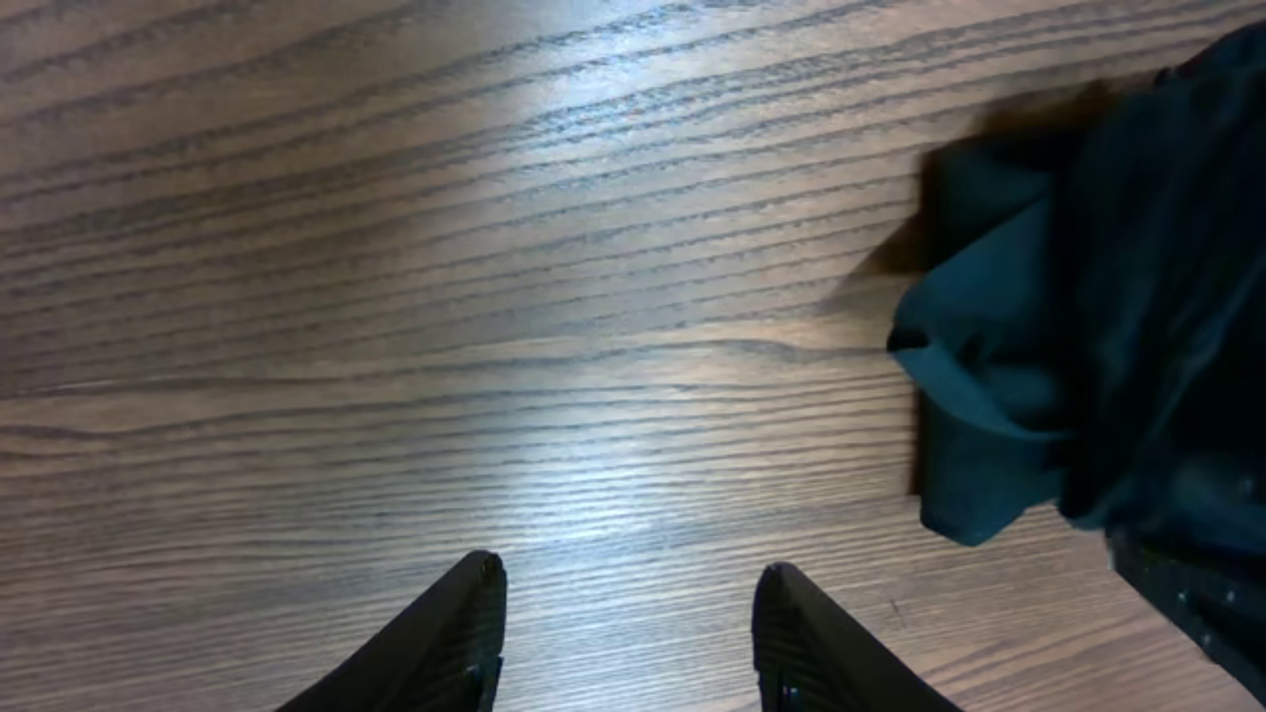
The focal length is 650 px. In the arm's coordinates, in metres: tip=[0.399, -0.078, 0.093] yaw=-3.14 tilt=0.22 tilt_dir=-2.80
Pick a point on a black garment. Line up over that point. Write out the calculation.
Black garment: at (1079, 339)
Going straight down, the gripper lands at: (560, 347)
Error right in the image ≈ 0.152 m
Error up in the image ≈ 0.003 m
Image right, in the arm's axes = (cos(yaw), sin(yaw)) = (cos(-3.14), sin(-3.14)) = (-1.000, -0.002)
Image up, in the arm's axes = (-sin(yaw), cos(yaw)) = (0.002, -1.000)
Move = error right · image right + error up · image up = 0.152 · (-1.000, -0.002) + 0.003 · (0.002, -1.000) = (-0.152, -0.003) m
Goal = tip + move = (0.399, -0.078) + (-0.152, -0.003) = (0.247, -0.081) m
Length of the move = √((-0.152)² + (-0.003)²) = 0.152 m
Already lined up (within 0.02 m)? 0.152 ≥ 0.02, so no
